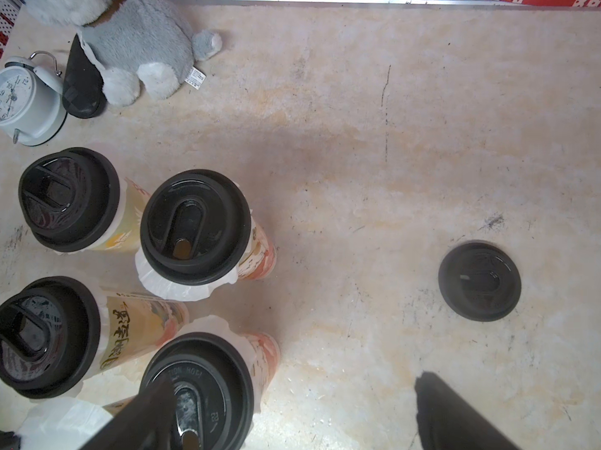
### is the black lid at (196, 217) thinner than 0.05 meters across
no

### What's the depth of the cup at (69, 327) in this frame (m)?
Maybe 0.216 meters.

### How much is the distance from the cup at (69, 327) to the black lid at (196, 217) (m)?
It's about 0.127 meters.

